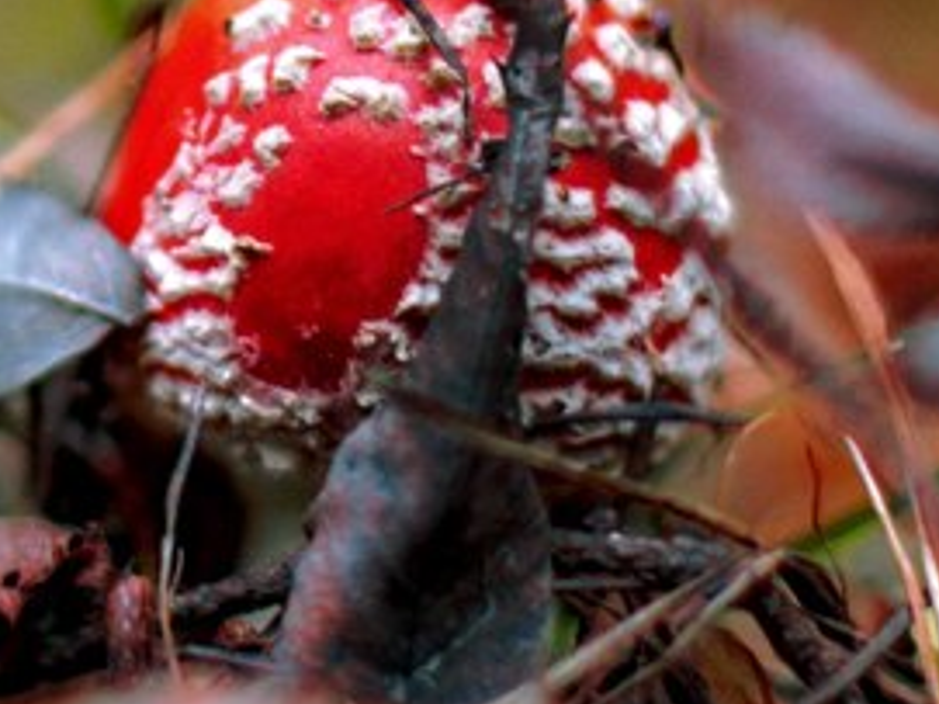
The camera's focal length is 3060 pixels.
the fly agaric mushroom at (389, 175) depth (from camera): 0.209 m
